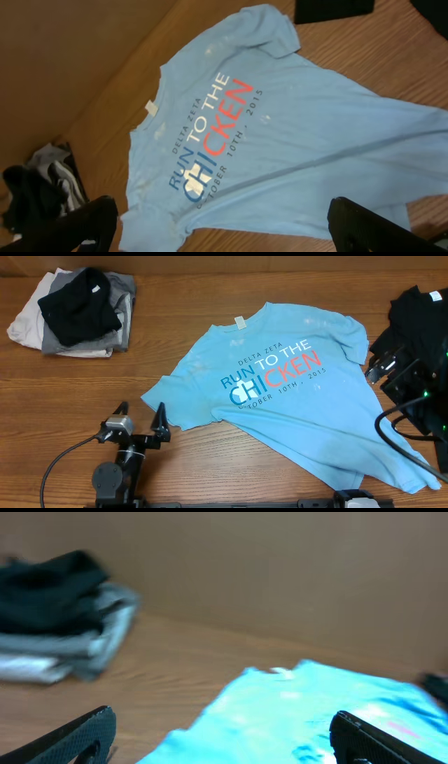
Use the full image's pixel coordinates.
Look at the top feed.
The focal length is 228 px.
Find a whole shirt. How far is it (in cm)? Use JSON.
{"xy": [266, 133], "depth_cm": 48.0}
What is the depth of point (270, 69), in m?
0.493
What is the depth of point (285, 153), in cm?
46.0
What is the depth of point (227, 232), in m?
0.494
